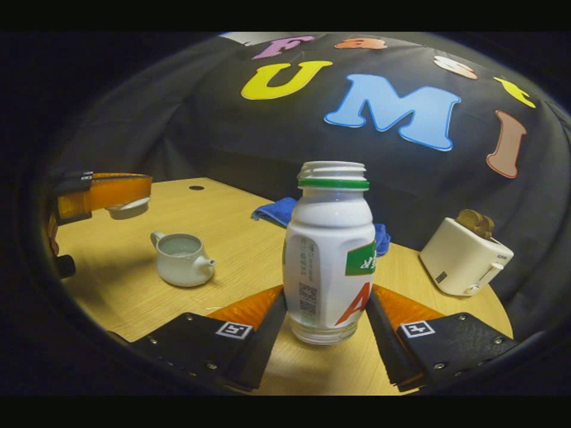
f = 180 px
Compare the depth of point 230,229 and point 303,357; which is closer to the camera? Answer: point 303,357
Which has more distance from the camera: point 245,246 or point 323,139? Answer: point 323,139
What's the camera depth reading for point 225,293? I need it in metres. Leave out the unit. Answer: 0.206
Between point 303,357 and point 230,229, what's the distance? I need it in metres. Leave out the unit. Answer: 0.310
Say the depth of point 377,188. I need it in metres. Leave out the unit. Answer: 0.424
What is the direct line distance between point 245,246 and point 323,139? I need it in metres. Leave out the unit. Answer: 0.367
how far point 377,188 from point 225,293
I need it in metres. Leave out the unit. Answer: 0.437
